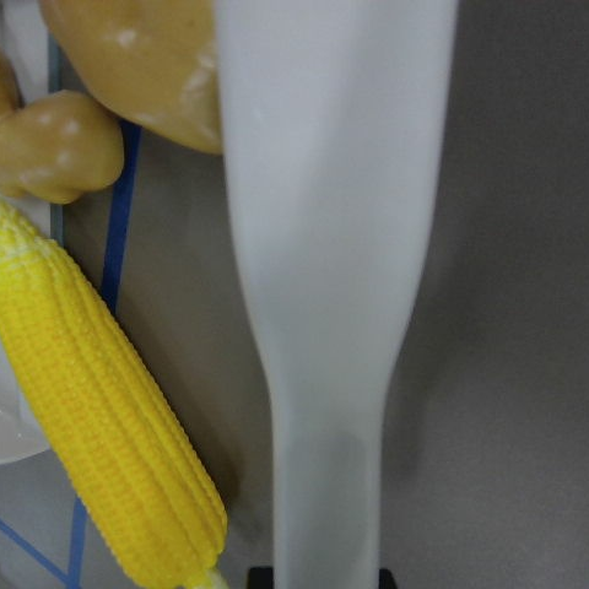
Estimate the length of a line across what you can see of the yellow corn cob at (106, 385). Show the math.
True size: about 4.9 cm
Opposite edges: (40, 423), (143, 365)
Size in pixels = sqrt((143 - 40)^2 + (423 - 365)^2) = 118 px
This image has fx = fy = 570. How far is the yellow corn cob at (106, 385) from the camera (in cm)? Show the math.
Depth = focal length * true size / size in pixels = 570 * 4.9 / 118 = 23.7 cm
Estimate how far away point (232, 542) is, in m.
0.27
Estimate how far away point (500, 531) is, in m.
0.20
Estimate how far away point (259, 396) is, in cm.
23.3
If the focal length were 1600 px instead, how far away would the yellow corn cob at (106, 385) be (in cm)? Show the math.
Depth = focal length * true size / size in pixels = 1600 * 4.9 / 118 = 66.4 cm
